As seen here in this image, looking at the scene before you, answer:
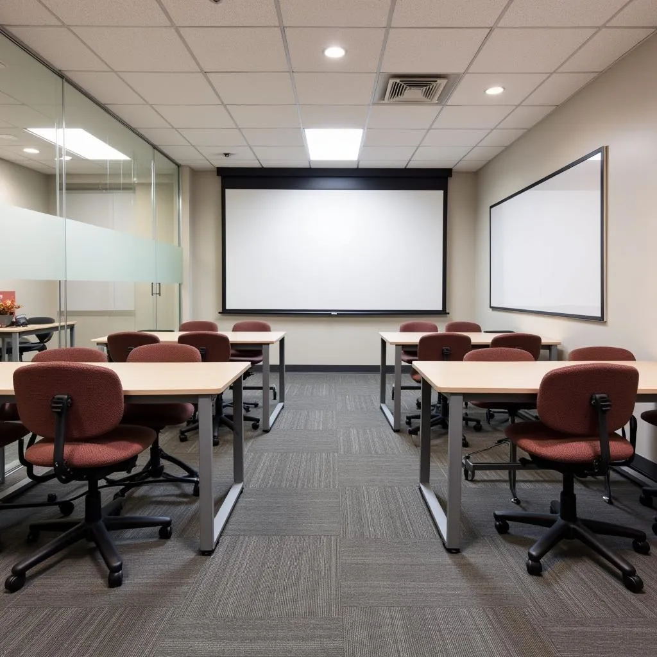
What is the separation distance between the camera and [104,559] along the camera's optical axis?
1.78m

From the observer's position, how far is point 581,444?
1806mm

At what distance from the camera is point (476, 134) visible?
15.5 ft

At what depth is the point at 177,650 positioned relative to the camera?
1.42 m

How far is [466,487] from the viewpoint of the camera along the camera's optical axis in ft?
8.68

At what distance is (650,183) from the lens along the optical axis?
2852 millimetres

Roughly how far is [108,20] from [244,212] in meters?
3.49

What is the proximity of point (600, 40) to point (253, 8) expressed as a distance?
7.24 feet

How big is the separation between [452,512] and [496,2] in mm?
2732

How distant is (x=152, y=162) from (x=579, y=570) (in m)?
5.45

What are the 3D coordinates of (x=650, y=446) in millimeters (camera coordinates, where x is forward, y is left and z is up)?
(2863, -2032, -746)

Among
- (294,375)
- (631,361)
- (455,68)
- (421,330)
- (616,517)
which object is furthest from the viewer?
(294,375)

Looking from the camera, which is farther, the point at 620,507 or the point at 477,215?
the point at 477,215

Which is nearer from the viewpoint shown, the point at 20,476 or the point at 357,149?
the point at 20,476

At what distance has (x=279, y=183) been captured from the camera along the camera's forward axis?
6.17m

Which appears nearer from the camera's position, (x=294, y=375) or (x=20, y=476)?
(x=20, y=476)

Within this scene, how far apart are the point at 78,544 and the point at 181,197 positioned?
4996 millimetres

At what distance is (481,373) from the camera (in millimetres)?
2260

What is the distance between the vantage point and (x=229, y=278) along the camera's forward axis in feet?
20.7

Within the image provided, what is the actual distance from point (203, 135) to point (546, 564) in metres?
4.74

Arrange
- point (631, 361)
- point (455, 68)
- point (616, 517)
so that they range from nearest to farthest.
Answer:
point (616, 517) < point (631, 361) < point (455, 68)

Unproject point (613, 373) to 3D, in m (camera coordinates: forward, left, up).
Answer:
(1.72, -1.08, -0.17)

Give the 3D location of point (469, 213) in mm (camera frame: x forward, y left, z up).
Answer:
(6316, -1958, 1601)
